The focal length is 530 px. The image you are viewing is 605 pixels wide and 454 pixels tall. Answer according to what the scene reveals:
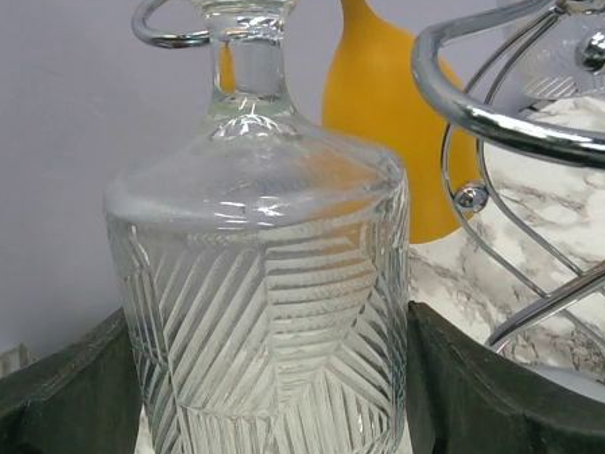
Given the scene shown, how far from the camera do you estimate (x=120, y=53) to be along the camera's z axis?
474 mm

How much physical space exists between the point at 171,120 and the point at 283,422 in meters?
0.458

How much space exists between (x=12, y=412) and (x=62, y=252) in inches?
19.72

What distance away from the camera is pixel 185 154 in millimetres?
107

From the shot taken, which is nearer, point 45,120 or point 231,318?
point 231,318

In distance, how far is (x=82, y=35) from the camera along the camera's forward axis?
0.455 meters

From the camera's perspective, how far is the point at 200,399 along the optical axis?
0.345 ft

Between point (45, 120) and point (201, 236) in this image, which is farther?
point (45, 120)

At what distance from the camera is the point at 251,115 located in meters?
0.108

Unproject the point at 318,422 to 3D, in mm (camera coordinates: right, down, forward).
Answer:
(3, 40, 107)

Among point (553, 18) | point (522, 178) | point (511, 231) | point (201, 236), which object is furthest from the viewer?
point (522, 178)

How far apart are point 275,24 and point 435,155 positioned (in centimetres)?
15.9

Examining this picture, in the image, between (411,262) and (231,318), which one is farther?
(411,262)

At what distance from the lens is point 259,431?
105 millimetres

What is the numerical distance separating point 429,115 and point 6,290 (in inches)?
18.69

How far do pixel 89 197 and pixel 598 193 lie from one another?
50.4 centimetres

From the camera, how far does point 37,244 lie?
0.520 m

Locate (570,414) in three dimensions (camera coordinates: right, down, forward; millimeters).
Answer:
(37, 26, 71)

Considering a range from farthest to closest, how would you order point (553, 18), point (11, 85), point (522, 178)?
point (522, 178) > point (11, 85) > point (553, 18)

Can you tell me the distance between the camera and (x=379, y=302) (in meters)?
0.109

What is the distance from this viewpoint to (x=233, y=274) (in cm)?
9.6

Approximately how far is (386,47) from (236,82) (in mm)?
144

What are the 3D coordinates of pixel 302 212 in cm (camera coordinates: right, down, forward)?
(0.0, -0.3, 9.5)
